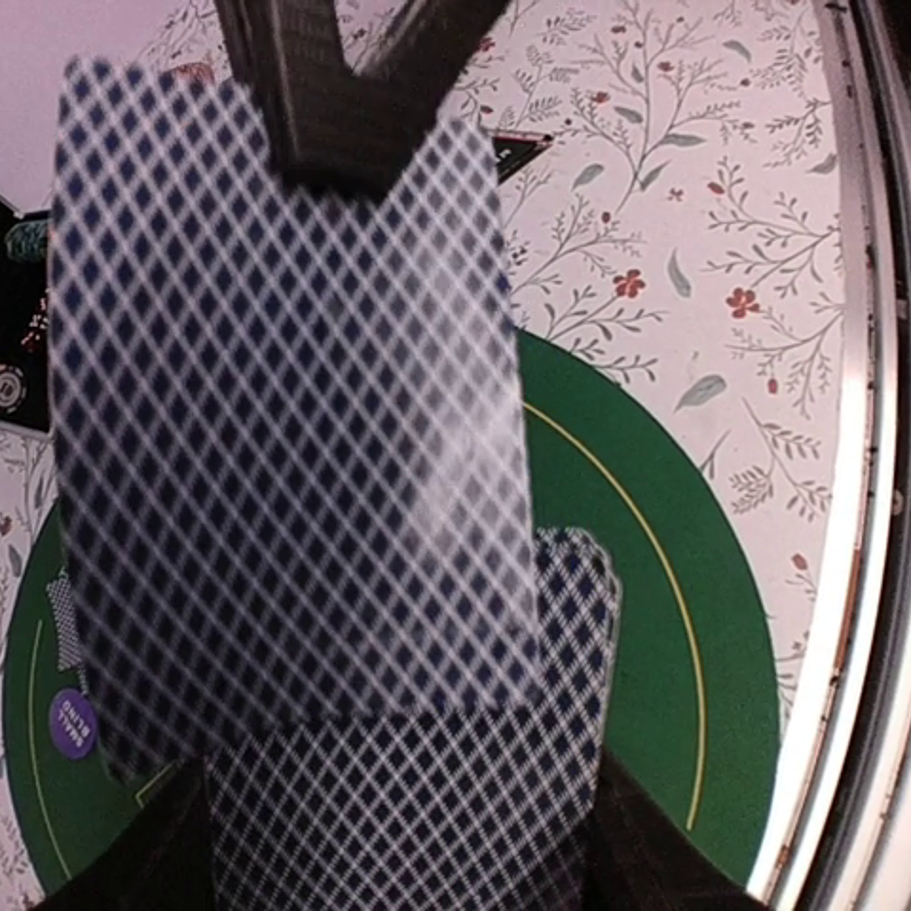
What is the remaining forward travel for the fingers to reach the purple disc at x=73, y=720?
18.3 centimetres from the fingertips.

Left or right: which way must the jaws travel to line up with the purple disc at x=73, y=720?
Easy: left.

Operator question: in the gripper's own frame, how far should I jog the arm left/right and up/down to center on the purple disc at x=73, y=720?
You'd move 21.2 centimetres left and 22.5 centimetres down.

